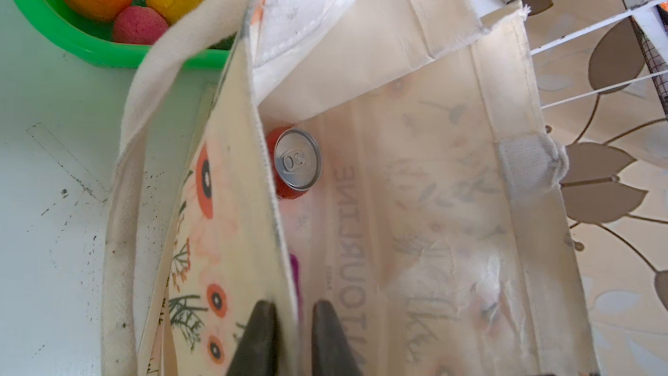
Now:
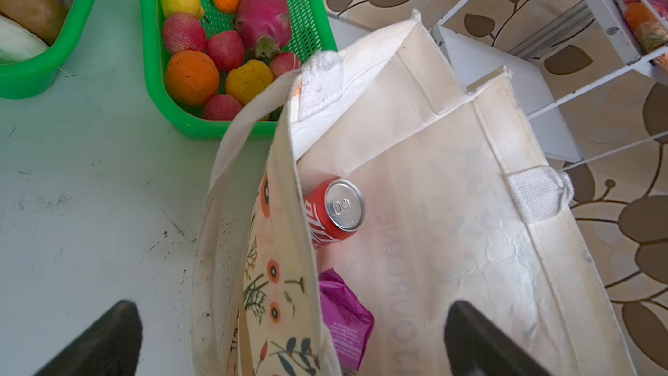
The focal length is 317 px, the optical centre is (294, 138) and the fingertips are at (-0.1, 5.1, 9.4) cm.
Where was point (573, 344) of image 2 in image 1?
[535, 329]
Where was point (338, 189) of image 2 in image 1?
[291, 140]
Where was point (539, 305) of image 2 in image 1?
[504, 285]
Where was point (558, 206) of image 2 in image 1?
[548, 182]
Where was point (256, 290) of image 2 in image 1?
[187, 309]
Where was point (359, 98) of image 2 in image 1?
[333, 28]
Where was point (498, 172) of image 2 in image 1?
[487, 136]
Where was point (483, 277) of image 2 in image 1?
[447, 252]
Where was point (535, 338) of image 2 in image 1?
[495, 318]
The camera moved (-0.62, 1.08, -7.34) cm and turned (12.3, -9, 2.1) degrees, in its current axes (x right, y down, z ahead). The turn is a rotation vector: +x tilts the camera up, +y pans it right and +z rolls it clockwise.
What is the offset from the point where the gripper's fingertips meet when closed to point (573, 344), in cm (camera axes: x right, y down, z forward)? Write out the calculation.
Match in image 1: (535, 329)
Lens distortion: small
With the camera's turn undone = (535, 329) rotated by (-12.3, 9, -2.1) degrees = (699, 471)
Shift in y = 471 - 344 = 127 px
Pixels from centre = 471 - 138 = 333 px
Depth = (focal length · move down - pixels from centre · move ahead) / shift = (317 · 1.08 - 333 · (-7.34)) / 127 = (342.36 - (-2444.22)) / 127 = 2786.58 / 127 = 21.9 cm
Right of the camera ≈ 19.3 cm
Down from the camera ≈ 13.3 cm
From the fingertips = (right, down, depth) - fingertips = (19.3, 13.3, 21.9) - (-0.1, 5.1, 9.4) = (19.4, 8.2, 12.5) cm
Between the fingers? no
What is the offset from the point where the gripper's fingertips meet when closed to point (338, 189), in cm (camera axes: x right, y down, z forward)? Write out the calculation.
Match in image 1: (291, 140)
Lens distortion: small, but non-square pixels can throw off triangulation
Depth ≈ 35.0 cm
Right of the camera ≈ 4.8 cm
Down from the camera ≈ 5.3 cm
From the fingertips = (right, down, depth) - fingertips = (4.8, 5.3, 35.0) - (-0.1, 5.1, 9.4) = (4.9, 0.2, 25.6) cm
Between the fingers? no
